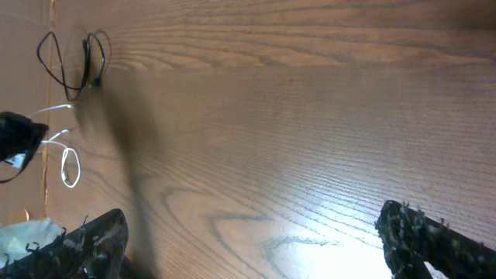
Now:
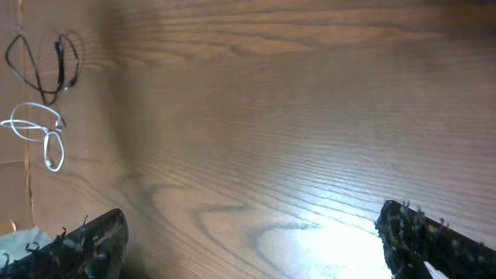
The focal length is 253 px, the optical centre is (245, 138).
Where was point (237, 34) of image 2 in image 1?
[267, 45]
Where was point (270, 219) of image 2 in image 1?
[289, 232]
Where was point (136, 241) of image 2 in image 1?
[148, 241]
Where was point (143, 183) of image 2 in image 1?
[159, 184]
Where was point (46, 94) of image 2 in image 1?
[69, 89]
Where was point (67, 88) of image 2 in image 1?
[90, 86]
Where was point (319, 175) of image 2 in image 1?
[343, 192]
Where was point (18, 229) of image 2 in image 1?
[31, 219]
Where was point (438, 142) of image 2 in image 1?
[474, 168]
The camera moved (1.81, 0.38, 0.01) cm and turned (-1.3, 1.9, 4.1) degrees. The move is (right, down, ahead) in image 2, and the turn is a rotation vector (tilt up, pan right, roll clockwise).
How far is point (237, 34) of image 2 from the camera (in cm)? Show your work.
Match in image 1: (267, 45)
Lens distortion: small
Without the rotation = (267, 45) rotated by (1.3, -1.9, -4.1) degrees = (252, 38)
Shift in x = 252 - 237 = 15 px
Pixels from centre = 252 - 245 = 7 px
Depth = (focal length · move right - pixels from centre · move ahead) / shift = (253 · 1.81 - 7 · 0.01) / 15 = (457.93 - 0.07) / 15 = 457.86 / 15 = 30.5 cm
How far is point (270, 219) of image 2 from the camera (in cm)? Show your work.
Match in image 1: (289, 232)
Lens distortion: small
Without the rotation = (289, 232) rotated by (1.3, -1.9, -4.1) degrees = (286, 222)
Shift in x = 286 - 270 = 16 px
Pixels from centre = 286 - 245 = 41 px
Depth = (focal length · move right - pixels from centre · move ahead) / shift = (253 · 1.81 - 41 · 0.01) / 16 = (457.93 - 0.41) / 16 = 457.52 / 16 = 28.6 cm
